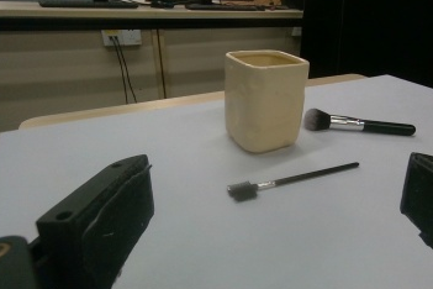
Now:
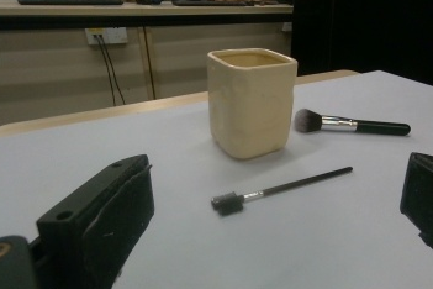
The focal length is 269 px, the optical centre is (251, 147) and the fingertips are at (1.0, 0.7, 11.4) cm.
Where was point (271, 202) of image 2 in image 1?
[283, 191]
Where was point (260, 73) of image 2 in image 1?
[275, 72]
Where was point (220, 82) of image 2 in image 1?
[237, 80]
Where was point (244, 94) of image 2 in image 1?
[260, 91]
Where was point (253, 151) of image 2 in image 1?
[266, 145]
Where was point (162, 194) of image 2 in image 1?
[178, 184]
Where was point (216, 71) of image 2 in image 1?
[234, 69]
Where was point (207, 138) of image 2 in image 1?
[222, 134]
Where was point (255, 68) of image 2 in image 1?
[271, 67]
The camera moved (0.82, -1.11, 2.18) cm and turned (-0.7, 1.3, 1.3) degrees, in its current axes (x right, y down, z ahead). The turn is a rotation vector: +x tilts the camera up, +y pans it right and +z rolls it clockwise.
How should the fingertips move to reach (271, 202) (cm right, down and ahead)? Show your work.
In image 1: (283, 191)
Lens distortion: small
With the camera's turn undone = (283, 191) rotated by (0.7, -1.3, -1.3) degrees = (278, 187)
Parallax in y = 187 - 202 = -15 px
Pixels from centre = 187 - 147 = 40 px
Depth = (focal length × move down - pixels from centre × move ahead) / parallax = (269 × (-1.11) - 40 × 2.18) / (-15) = (-298.59 - 87.2) / (-15) = -385.79 / (-15) = 25.7 cm
Right of the camera = (x - centre x) × depth / focal length = (271 - 251) × 25.7 / 269 = 1.9 cm
Down from the camera = (y - centre y) × depth / focal length = (202 - 147) × 25.7 / 269 = 5.3 cm
From the fingertips = (right, down, depth) - fingertips = (1.9, 5.3, 25.7) - (1.0, 0.7, 11.4) = (0.9, 4.6, 14.3) cm
Is that point where the fingertips would close? no
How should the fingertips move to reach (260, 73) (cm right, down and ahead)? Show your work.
In image 1: (275, 72)
Lens distortion: small
With the camera's turn undone = (275, 72) rotated by (0.7, -1.3, -1.3) degrees = (267, 68)
Parallax in x = 267 - 260 = 7 px, too small to triangulate
Estimated depth ≈ 26.0 cm
Right of the camera = (x - centre x) × depth / focal length = (260 - 251) × 26.0 / 269 = 0.9 cm
Down from the camera = (y - centre y) × depth / focal length = (73 - 147) × 26.0 / 269 = -7.2 cm
From the fingertips = (right, down, depth) - fingertips = (0.9, -7.2, 26.0) - (1.0, 0.7, 11.4) = (-0.1, -7.9, 14.6) cm
Is that point where the fingertips would close? no
